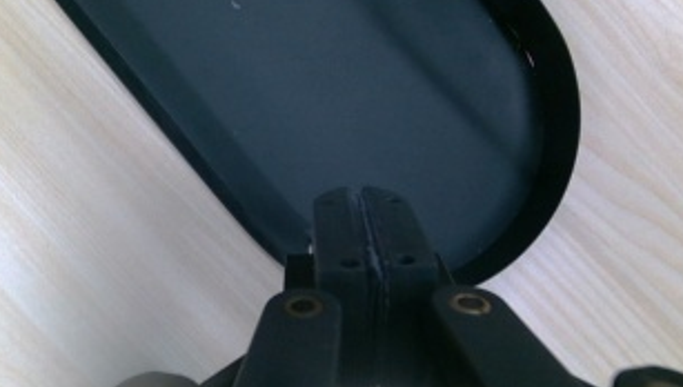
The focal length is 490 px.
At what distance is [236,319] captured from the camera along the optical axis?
0.228 metres

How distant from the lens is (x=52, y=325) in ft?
0.724

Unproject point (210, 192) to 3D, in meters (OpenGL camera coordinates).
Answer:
(-0.062, 0.001, -0.225)

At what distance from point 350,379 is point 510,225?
172 millimetres

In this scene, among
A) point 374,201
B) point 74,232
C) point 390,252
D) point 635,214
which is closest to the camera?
point 390,252

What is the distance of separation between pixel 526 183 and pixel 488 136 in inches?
1.15

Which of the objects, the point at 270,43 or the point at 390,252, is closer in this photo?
the point at 390,252

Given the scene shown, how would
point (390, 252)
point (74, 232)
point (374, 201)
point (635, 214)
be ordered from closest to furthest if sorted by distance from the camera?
point (390, 252) → point (374, 201) → point (74, 232) → point (635, 214)

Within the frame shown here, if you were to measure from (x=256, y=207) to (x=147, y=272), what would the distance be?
6.0 centimetres

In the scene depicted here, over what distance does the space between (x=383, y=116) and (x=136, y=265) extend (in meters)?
0.137

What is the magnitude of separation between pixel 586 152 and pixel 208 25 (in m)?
0.190

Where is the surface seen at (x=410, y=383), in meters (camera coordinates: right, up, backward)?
(0.012, -0.034, -0.086)

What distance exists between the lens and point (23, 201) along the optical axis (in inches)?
8.59

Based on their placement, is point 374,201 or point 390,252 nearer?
point 390,252

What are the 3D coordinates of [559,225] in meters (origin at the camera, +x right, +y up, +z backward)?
(0.105, -0.016, -0.241)

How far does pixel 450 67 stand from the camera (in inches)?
9.18

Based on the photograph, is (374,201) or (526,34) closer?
(374,201)

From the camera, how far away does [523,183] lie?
238 millimetres

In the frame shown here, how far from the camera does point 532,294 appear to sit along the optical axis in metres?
0.241

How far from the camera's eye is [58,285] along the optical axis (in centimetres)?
22.1

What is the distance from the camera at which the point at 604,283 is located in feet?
0.797

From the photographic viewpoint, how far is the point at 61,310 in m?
0.221

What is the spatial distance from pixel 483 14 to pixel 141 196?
183 mm
